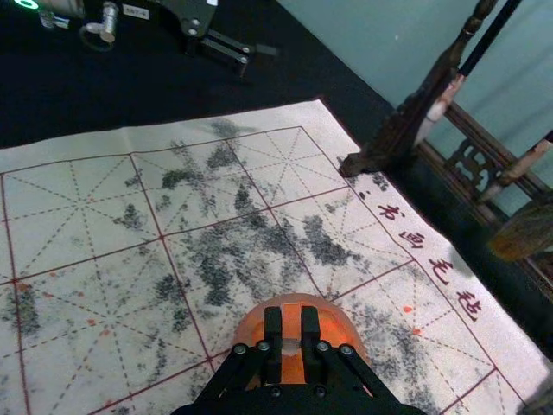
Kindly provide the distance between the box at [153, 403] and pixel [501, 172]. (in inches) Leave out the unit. box not visible
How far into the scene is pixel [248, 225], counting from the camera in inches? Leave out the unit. 11.6
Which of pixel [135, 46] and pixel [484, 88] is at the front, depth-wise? pixel [484, 88]
